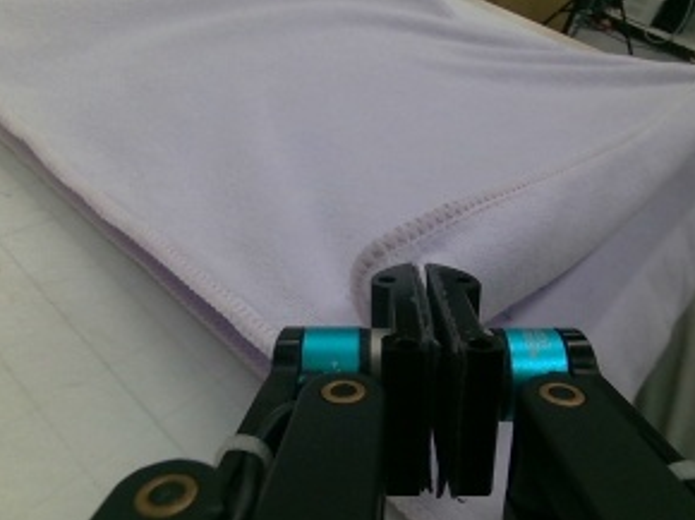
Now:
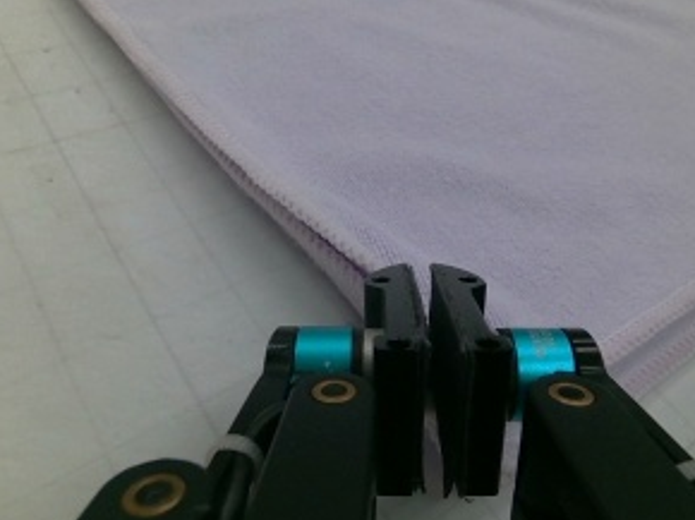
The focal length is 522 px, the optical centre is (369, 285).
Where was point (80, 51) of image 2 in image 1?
[3, 162]
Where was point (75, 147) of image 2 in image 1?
[14, 241]
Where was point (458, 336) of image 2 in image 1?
on the gripper
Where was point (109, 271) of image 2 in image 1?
[63, 335]
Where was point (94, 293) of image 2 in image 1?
[54, 353]
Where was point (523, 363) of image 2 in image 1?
moved
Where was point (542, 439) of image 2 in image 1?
on the gripper
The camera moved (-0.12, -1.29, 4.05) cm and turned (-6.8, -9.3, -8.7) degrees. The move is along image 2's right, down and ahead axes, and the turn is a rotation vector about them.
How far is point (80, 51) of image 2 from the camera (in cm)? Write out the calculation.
In image 1: (3, 162)
Lens distortion: small
With the camera's turn undone = (3, 162) rotated by (6.8, 9.3, 8.7) degrees = (131, 63)
Shift in x = 131 - 80 = 51 px
Pixels from centre = 131 - 369 = -238 px
Depth = (focal length · move right - pixels from centre · move ahead) / shift = (522 · (-0.12) - (-238) · 4.05) / 51 = (-62.64 - (-963.9)) / 51 = 901.26 / 51 = 17.7 cm
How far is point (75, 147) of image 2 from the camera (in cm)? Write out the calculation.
In image 1: (14, 241)
Lens distortion: small
With the camera's turn undone = (14, 241) rotated by (6.8, 9.3, 8.7) degrees = (134, 141)
Shift in x = 134 - 75 = 59 px
Pixels from centre = 134 - 369 = -235 px
Depth = (focal length · move right - pixels from centre · move ahead) / shift = (522 · (-0.12) - (-235) · 4.05) / 59 = (-62.64 - (-951.75)) / 59 = 889.11 / 59 = 15.1 cm
